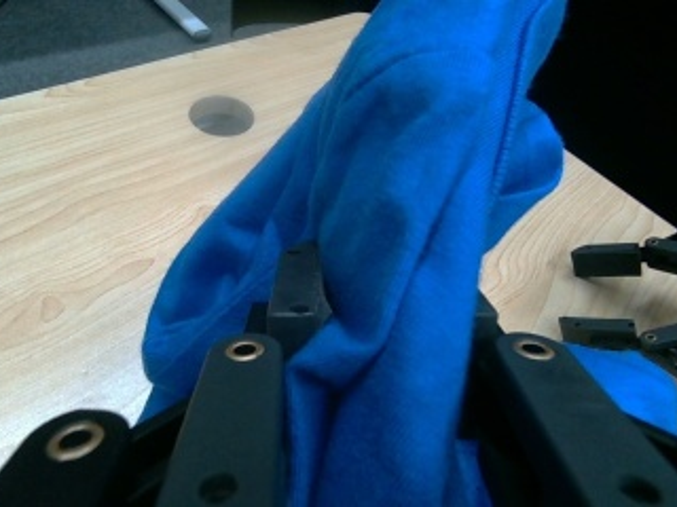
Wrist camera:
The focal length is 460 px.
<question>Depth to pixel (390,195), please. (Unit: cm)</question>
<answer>7.6 cm</answer>
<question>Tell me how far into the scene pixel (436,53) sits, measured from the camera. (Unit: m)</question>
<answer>0.079 m</answer>
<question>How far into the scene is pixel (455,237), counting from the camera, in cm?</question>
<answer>7.6 cm</answer>
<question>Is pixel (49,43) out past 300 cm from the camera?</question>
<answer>Nope</answer>
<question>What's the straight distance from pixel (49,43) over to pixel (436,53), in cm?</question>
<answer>164.1 cm</answer>
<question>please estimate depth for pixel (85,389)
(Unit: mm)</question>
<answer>213 mm</answer>
